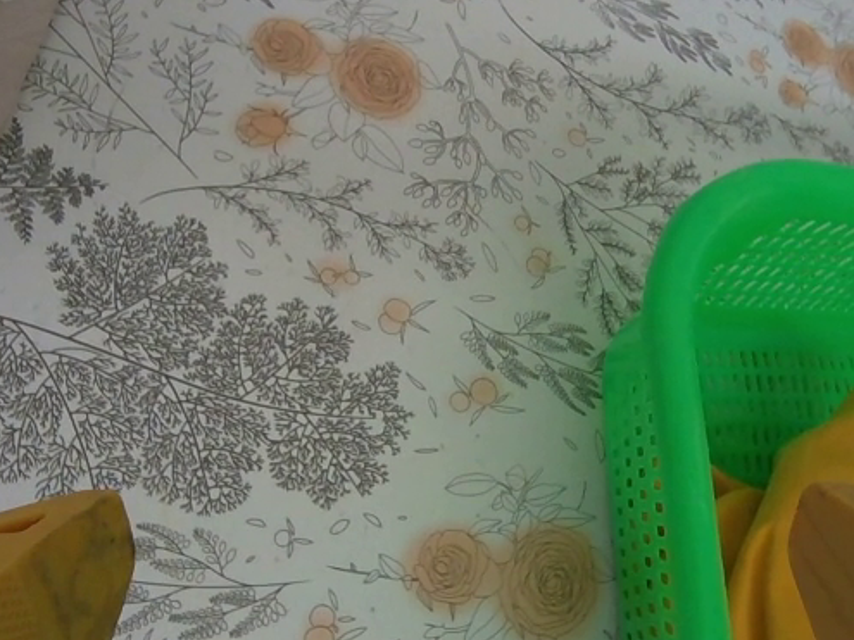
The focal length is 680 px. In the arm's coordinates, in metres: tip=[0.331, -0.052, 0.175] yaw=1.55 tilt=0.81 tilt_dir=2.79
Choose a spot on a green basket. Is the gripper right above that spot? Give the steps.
Green basket: at (808, 282)
Going straight down, the gripper lands at: (313, 503)
Error right in the picture ≈ 0.203 m
Error up in the picture ≈ 0.088 m
Picture right, in the arm's axes = (cos(yaw), sin(yaw)) = (cos(1.55), sin(1.55)) = (0.021, 1.000)
Picture up, in the arm's axes = (-sin(yaw), cos(yaw)) = (-1.000, 0.021)
Move = error right × picture right + error up × picture up = 0.203 × (0.021, 1.000) + 0.088 × (-1.000, 0.021) = (-0.084, 0.205) m
New position = tip + move = (0.331, -0.052) + (-0.084, 0.205) = (0.247, 0.153) m
Distance to move = √((-0.084)² + 0.205²) = 0.222 m
Lined up (within 0.02 m)? 0.222 ≥ 0.02, so no
